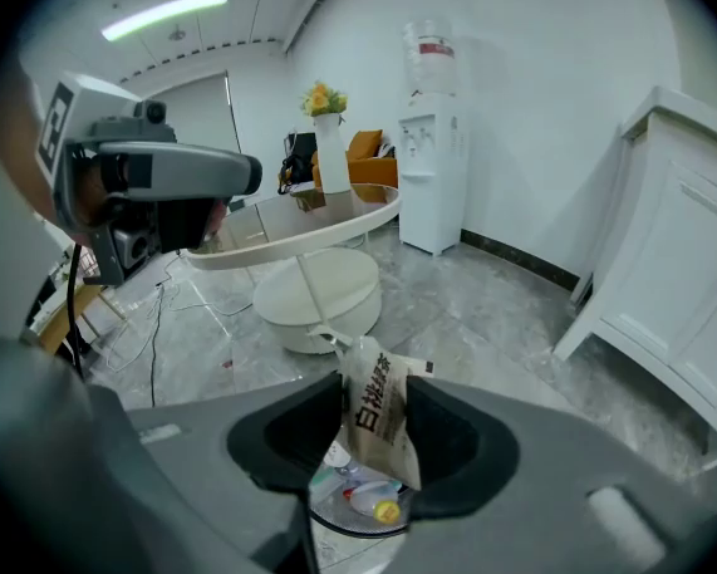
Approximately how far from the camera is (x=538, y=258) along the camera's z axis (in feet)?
2.48

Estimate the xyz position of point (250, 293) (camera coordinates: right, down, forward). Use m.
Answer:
(-0.618, 0.039, 1.018)

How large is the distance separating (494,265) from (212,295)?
1.70m

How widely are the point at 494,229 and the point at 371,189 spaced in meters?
0.85

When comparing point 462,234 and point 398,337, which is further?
point 462,234

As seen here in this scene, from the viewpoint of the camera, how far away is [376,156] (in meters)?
1.43

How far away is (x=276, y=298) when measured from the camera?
23.76 inches

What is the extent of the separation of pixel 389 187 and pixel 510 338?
67.4 centimetres

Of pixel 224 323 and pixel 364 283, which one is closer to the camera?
pixel 364 283

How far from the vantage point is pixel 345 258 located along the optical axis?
0.77 m

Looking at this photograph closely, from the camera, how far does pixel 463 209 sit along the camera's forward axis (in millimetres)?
1024

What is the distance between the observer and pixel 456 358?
54.0 centimetres

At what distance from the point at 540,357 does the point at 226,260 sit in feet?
2.91

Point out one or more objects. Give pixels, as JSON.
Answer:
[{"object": "packet", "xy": [382, 431]}, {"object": "yellow cap", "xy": [384, 509]}]

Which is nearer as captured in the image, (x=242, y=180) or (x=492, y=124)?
(x=242, y=180)

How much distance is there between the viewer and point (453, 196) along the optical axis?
3.023 ft

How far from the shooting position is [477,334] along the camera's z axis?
0.59 m

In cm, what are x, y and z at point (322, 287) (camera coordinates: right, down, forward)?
(-12.0, 0.0, 62.2)
